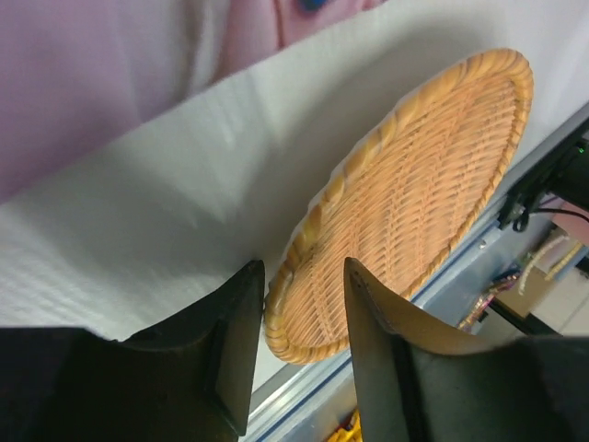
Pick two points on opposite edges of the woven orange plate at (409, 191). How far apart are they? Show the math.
True span ≈ 15.9 cm
Opposite edges: (277, 354), (521, 54)
Apparent span = √((521 − 277)² + (354 − 54)²) = 387 px
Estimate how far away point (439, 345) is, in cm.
6.2
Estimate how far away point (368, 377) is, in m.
0.09
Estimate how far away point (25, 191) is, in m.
0.07
